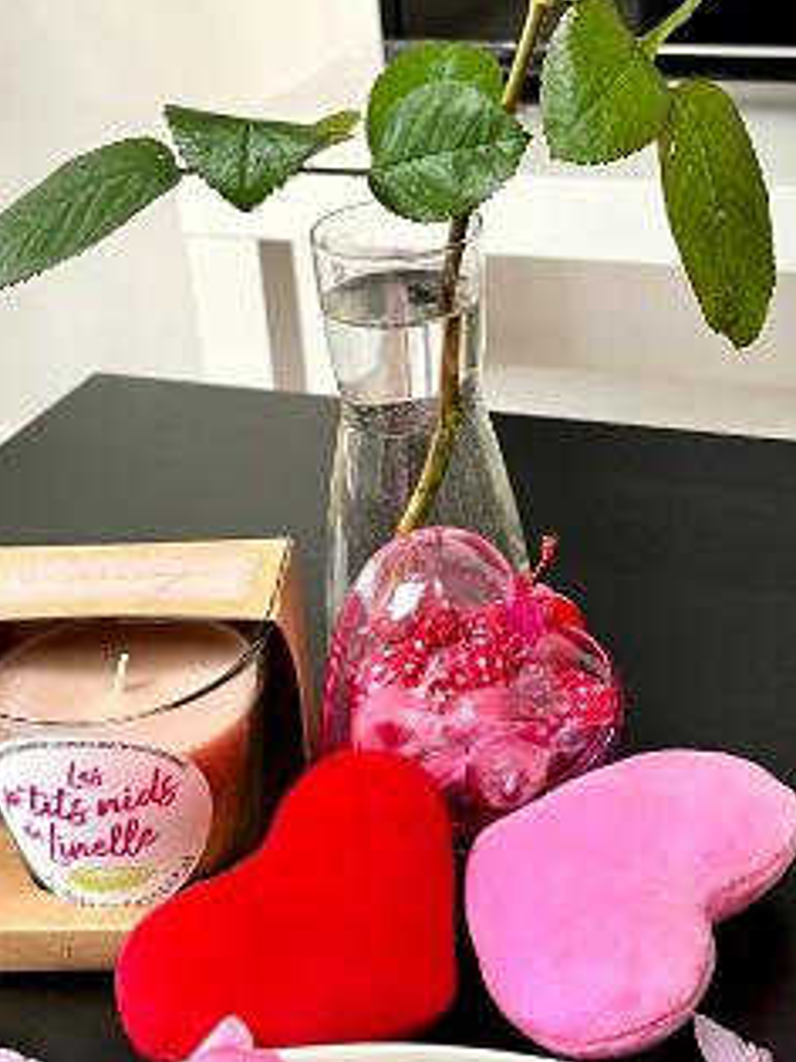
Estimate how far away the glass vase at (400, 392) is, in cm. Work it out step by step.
Edge pixels: (316, 225), (332, 631)
Real size ≈ 15.3 cm
Apparent size = √((332 - 316)² + (631 - 225)²) = 406 px
Focal length ≈ 2120 px
Depth = focal length × real size / apparent size = 2120 × 15.3 / 406 = 79.9 cm
